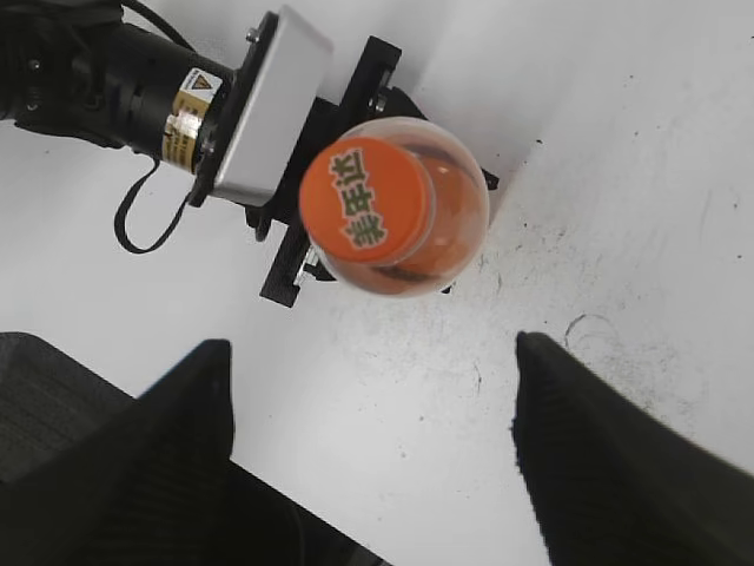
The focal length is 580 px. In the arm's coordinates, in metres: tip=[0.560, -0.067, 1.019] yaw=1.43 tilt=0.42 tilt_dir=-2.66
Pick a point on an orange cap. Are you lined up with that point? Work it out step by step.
Orange cap: at (365, 203)
Where the gripper would land: (465, 266)
Error right in the image ≈ -0.005 m
Error up in the image ≈ 0.038 m
Image right, in the arm's axes = (cos(yaw), sin(yaw)) = (cos(1.43), sin(1.43)) = (0.140, 0.990)
Image up, in the arm's axes = (-sin(yaw), cos(yaw)) = (-0.990, 0.140)
Move = error right × image right + error up × image up = -0.005 × (0.140, 0.990) + 0.038 × (-0.990, 0.140) = (-0.038, 0.000) m
New position = tip + move = (0.560, -0.067) + (-0.038, 0.000) = (0.522, -0.067) m
Distance to move = √((-0.038)² + 0.000²) = 0.038 m
Lined up (within 0.02 m)? 0.038 ≥ 0.02, so no
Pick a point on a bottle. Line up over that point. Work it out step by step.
Bottle: at (394, 201)
Where the gripper would land: (465, 266)
Error right in the image ≈ 0.001 m
Error up in the image ≈ 0.037 m
Image right, in the arm's axes = (cos(yaw), sin(yaw)) = (cos(1.43), sin(1.43)) = (0.140, 0.990)
Image up, in the arm's axes = (-sin(yaw), cos(yaw)) = (-0.990, 0.140)
Move = error right × image right + error up × image up = 0.001 × (0.140, 0.990) + 0.037 × (-0.990, 0.140) = (-0.036, 0.006) m
New position = tip + move = (0.560, -0.067) + (-0.036, 0.006) = (0.524, -0.061) m
Distance to move = √((-0.036)² + 0.006²) = 0.036 m
Lined up to begin with (within 0.02 m)? 0.036 ≥ 0.02, so no
